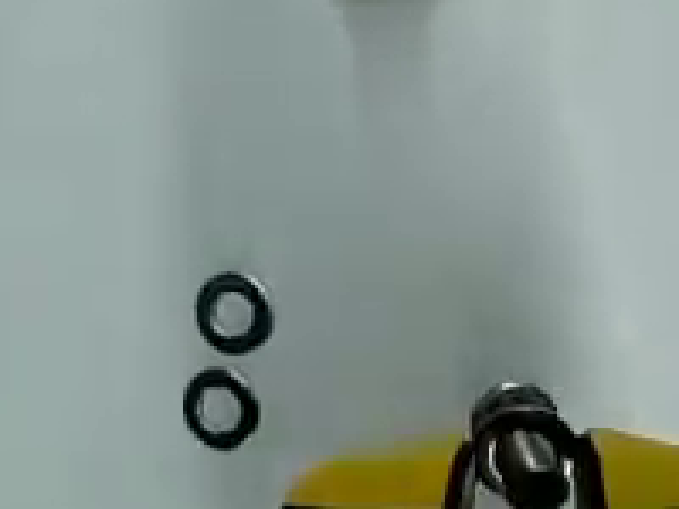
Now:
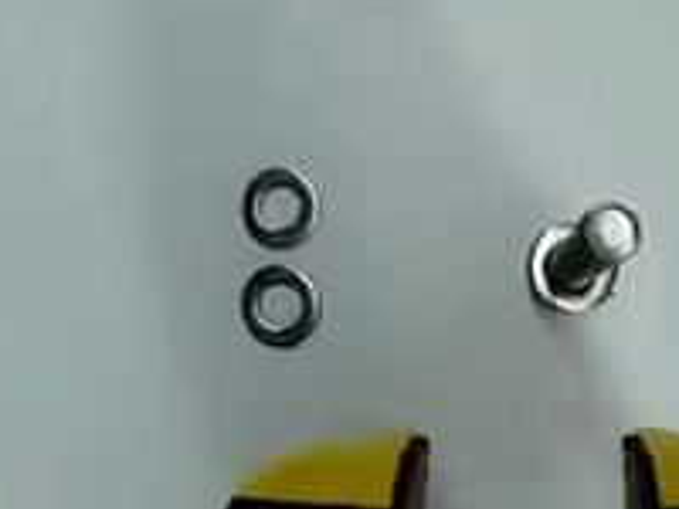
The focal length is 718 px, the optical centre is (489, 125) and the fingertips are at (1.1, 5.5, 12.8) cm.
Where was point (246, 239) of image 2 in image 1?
[197, 337]
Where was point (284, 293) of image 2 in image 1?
[225, 397]
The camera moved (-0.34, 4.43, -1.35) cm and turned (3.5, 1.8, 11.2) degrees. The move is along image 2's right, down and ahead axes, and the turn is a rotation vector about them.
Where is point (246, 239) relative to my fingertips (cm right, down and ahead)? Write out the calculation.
Match in image 1: (197, 337)
Lens distortion: too large to triangulate
Depth ≈ 16.6 cm
Right of the camera ≈ -5.9 cm
Down from the camera ≈ 2.8 cm
From the fingertips = (right, down, depth) - fingertips = (-5.9, 2.8, 16.6) - (1.1, 5.5, 12.8) = (-7.0, -2.7, 3.8) cm
Between the fingers? no
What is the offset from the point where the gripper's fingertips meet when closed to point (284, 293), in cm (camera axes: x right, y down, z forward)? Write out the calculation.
Match in image 1: (225, 397)
Lens distortion: too large to triangulate
Depth ≈ 16.2 cm
Right of the camera ≈ -4.9 cm
Down from the camera ≈ 4.0 cm
From the fingertips = (right, down, depth) - fingertips = (-4.9, 4.0, 16.2) - (1.1, 5.5, 12.8) = (-6.0, -1.5, 3.4) cm
Between the fingers? no
